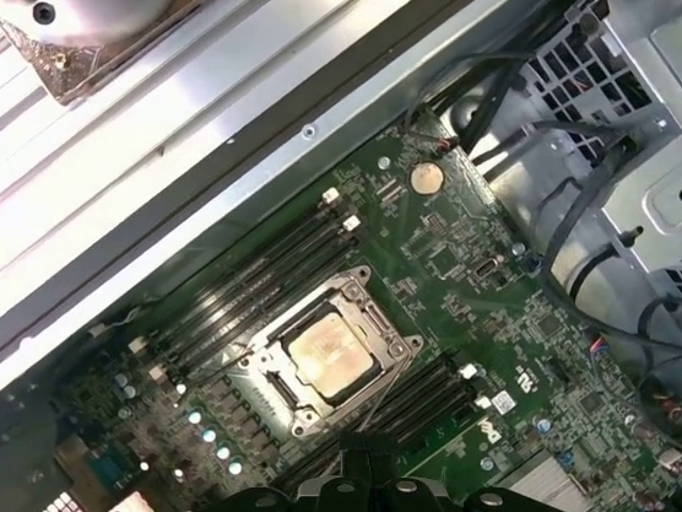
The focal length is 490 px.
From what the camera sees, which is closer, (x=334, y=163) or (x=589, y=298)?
(x=334, y=163)

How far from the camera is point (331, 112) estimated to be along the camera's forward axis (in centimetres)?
15.8

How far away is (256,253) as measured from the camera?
1.008ft

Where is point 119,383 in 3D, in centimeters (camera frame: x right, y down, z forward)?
(-14.1, 8.2, 30.6)

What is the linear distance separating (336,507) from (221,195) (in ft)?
0.327

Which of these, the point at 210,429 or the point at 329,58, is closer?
the point at 210,429

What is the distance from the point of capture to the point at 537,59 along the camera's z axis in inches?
11.49

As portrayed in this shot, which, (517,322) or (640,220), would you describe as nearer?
(640,220)

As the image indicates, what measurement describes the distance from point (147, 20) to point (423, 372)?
11.41 inches

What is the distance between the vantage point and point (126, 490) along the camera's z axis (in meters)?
0.295

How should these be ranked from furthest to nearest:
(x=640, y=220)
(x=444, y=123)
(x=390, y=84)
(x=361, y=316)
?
(x=444, y=123) → (x=361, y=316) → (x=640, y=220) → (x=390, y=84)

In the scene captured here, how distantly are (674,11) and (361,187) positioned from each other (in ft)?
0.589

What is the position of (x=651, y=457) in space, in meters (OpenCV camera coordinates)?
(0.208, 0.134, 0.317)

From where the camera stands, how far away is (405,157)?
31.0 cm

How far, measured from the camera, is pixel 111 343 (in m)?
0.309

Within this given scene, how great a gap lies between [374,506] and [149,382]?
236mm

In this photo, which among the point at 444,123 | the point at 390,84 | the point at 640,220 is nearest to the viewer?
the point at 390,84

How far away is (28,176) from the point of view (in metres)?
0.331

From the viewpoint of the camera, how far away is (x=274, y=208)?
29.8cm

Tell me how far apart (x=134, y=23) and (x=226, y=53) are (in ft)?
0.195

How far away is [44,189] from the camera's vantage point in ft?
1.089

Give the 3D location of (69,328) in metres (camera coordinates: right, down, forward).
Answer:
(-0.090, 0.024, 0.159)

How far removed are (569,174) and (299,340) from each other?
210mm
